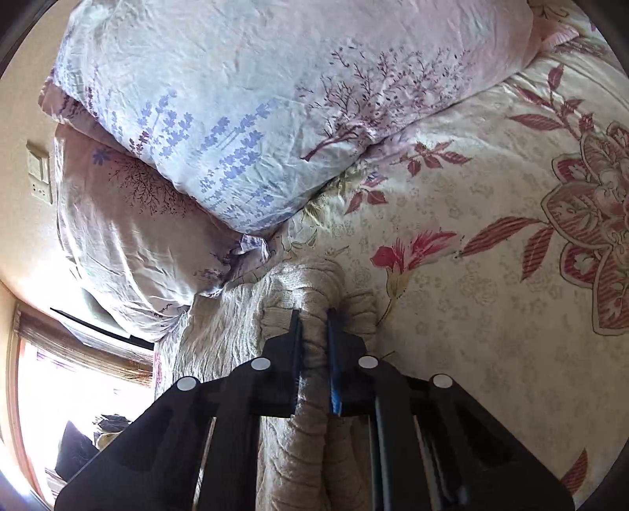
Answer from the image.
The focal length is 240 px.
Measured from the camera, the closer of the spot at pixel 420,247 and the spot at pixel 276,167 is the spot at pixel 420,247.
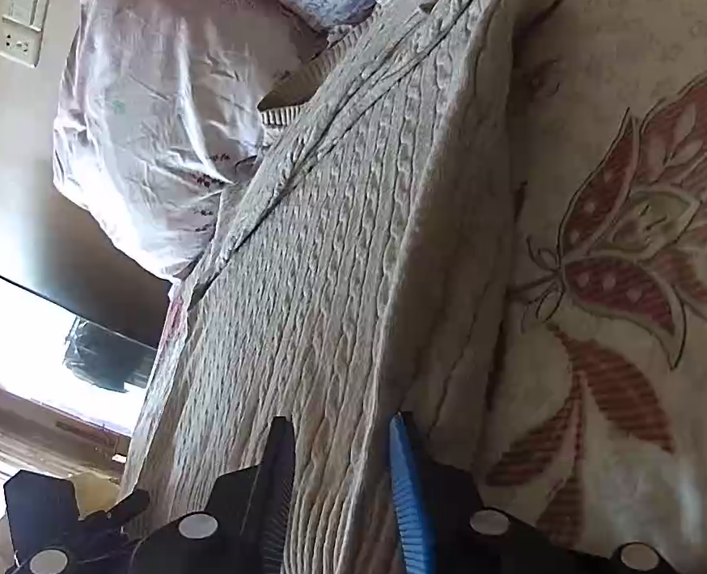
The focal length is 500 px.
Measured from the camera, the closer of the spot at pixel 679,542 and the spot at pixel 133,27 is the spot at pixel 679,542.
